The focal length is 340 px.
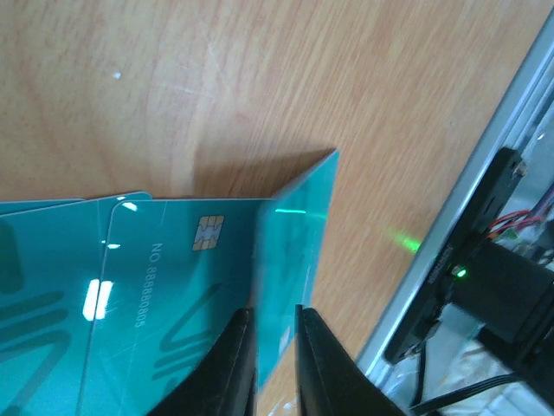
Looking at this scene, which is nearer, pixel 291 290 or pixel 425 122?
pixel 291 290

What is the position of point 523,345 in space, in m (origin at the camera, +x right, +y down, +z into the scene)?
(0.176, 0.099, 0.238)

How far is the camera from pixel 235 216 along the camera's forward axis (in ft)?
0.335

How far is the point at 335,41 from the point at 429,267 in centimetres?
22.0

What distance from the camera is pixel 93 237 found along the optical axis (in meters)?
0.075

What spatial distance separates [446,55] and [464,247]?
6.61 inches

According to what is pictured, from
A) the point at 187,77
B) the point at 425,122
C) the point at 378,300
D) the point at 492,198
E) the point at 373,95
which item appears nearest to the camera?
the point at 187,77

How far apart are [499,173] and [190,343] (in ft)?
0.815

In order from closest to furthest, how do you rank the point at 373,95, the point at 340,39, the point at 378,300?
the point at 340,39
the point at 373,95
the point at 378,300

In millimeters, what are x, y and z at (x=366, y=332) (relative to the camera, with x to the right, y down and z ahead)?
(66, 91, 242)

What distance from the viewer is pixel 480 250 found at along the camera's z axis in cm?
25.9

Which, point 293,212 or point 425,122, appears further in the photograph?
point 425,122

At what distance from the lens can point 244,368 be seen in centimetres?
6.5

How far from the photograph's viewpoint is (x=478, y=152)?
0.238 meters

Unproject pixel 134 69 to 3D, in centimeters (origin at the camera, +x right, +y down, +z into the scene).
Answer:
(-2.8, -2.7, 6.7)

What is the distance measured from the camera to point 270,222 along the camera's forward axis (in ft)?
0.336

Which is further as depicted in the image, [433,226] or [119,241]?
[433,226]

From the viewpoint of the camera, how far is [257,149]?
3.84 inches

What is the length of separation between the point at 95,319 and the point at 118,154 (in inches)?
1.69

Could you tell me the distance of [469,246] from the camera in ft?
0.852

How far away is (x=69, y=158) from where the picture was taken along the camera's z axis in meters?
0.066

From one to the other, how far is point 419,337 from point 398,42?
0.278 metres

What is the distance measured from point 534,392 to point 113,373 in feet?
0.871

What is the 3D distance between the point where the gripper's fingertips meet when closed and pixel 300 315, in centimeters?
1.4

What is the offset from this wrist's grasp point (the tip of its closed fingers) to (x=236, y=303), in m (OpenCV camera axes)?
(-0.014, 0.001, 0.027)

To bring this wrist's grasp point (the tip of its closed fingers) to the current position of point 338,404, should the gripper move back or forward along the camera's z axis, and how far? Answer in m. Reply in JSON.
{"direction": "back", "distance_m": 0.045}

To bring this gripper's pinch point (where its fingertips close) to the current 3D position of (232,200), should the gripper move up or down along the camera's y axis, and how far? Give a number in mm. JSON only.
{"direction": "up", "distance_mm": 35}
